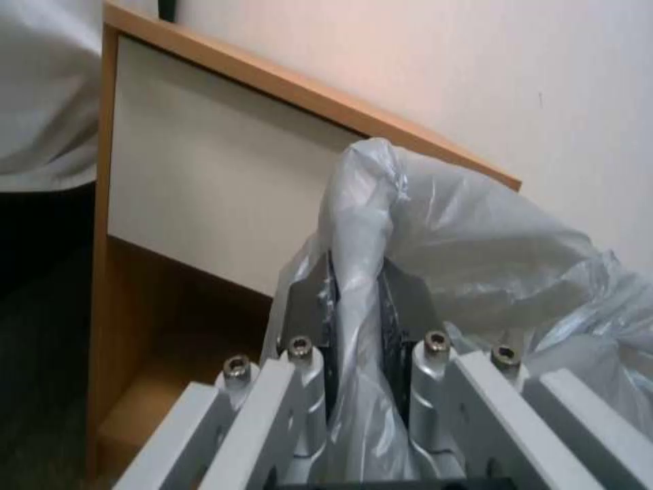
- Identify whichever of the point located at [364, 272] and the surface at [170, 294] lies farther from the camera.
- The surface at [170, 294].
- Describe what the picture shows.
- A robotic gripper pinches a translucent, crumpled plastic bag in front of a wooden cabinet with a pale drawer front and an open compartment, beside a plain light wall.
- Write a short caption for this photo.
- Gripper holding a plastic bag
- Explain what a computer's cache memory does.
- It keeps frequently used data close to the processor so that it can be accessed faster.
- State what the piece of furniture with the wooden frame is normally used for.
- Storing things
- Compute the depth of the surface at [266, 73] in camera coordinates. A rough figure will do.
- 28 centimeters.
